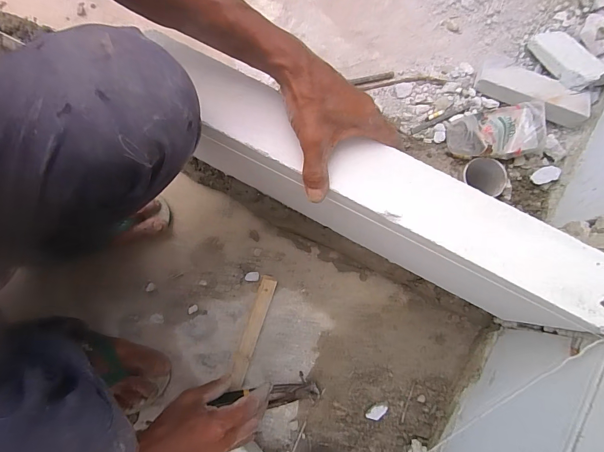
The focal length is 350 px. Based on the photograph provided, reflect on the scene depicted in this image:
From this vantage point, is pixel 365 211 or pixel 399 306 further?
pixel 399 306

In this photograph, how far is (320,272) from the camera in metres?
0.595

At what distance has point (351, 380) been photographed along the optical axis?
562 millimetres

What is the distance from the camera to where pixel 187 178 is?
61.9 cm

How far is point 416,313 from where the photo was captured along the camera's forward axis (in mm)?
587

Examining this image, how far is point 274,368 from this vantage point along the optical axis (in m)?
0.566

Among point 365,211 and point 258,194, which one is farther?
point 258,194

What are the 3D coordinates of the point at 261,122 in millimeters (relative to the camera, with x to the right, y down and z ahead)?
(-45, -116, 387)

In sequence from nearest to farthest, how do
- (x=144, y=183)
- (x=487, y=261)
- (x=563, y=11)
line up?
(x=144, y=183) < (x=487, y=261) < (x=563, y=11)

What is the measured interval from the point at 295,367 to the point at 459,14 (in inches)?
29.43

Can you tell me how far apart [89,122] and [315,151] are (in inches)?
7.36

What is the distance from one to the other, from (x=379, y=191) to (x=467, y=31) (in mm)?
539

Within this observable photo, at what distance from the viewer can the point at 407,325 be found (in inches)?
22.99

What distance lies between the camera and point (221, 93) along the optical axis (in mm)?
391

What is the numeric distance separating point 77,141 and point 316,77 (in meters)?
0.202

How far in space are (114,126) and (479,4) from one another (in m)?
0.774

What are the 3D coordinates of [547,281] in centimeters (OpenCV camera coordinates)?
(24.7, 5.6, 34.9)

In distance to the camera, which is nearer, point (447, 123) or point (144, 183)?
point (144, 183)

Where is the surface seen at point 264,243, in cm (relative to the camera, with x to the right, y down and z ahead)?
(-6.5, 3.1, 60.3)

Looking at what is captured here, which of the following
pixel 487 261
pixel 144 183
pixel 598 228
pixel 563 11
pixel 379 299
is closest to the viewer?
pixel 144 183

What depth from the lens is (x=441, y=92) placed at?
2.127 feet

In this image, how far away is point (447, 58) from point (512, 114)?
0.567ft

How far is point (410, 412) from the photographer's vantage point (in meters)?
0.549
